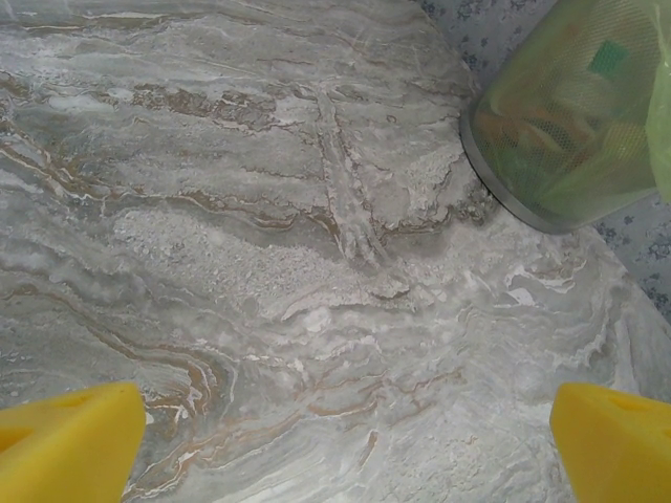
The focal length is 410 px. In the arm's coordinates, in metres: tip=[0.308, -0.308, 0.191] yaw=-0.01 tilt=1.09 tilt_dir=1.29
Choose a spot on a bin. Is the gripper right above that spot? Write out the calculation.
Bin: at (571, 114)
Going straight down, the gripper lands at: (203, 470)
Error right in the picture ≈ 0.264 m
Error up in the picture ≈ 0.302 m
Picture right, in the arm's axes = (cos(yaw), sin(yaw)) = (cos(-0.01), sin(-0.01)) = (1.000, -0.010)
Picture up, in the arm's axes = (-sin(yaw), cos(yaw)) = (0.010, 1.000)
Move = error right × picture right + error up × picture up = 0.264 × (1.000, -0.010) + 0.302 × (0.010, 1.000) = (0.267, 0.299) m
Target = tip + move = (0.308, -0.308) + (0.267, 0.299) = (0.575, -0.009) m
Length of the move = √(0.267² + 0.299²) = 0.401 m
Lined up (within 0.02 m)? 0.401 ≥ 0.02, so no
